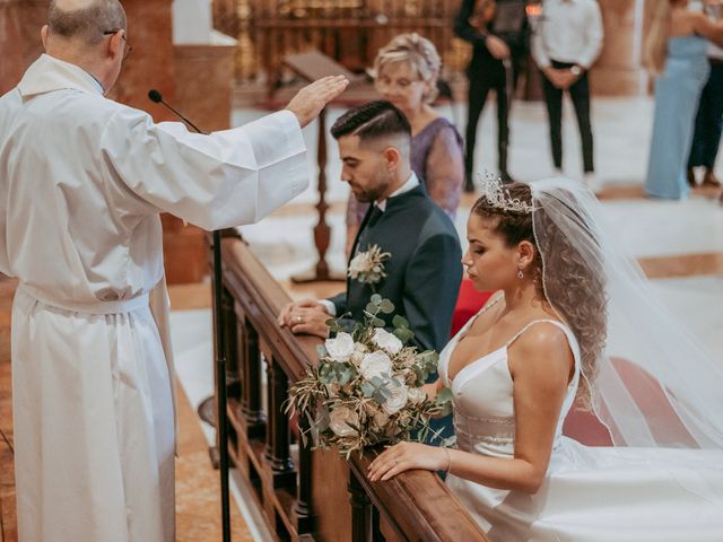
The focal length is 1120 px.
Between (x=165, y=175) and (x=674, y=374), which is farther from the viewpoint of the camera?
(x=674, y=374)

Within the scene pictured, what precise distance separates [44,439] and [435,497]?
4.44 ft

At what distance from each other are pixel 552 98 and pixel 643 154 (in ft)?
8.62

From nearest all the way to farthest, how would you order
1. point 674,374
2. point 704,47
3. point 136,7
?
point 674,374 < point 136,7 < point 704,47

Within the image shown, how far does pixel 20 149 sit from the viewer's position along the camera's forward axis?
3131 mm

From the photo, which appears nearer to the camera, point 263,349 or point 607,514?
point 607,514

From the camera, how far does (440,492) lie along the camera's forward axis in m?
2.62

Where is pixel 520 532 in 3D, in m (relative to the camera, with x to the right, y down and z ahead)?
(0.43, 0.72, 3.05)

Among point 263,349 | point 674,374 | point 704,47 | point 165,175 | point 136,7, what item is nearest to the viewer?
point 165,175

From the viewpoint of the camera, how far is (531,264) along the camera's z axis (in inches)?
122

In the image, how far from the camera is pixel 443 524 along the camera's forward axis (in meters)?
2.47

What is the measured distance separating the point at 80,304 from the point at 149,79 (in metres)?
4.00

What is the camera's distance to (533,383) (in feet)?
9.57

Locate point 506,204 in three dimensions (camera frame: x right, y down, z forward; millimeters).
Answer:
(400, -182, 3072)

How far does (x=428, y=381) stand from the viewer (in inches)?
160

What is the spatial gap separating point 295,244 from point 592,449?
5.61m

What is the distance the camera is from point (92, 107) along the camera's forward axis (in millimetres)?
3053

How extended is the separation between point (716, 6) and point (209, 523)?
8.07 m

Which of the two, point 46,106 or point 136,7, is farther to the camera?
point 136,7

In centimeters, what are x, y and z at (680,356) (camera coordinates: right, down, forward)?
(102, 27, 357)

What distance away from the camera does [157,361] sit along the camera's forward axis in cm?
343

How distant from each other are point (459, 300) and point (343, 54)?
11425 millimetres

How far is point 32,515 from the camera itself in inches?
138
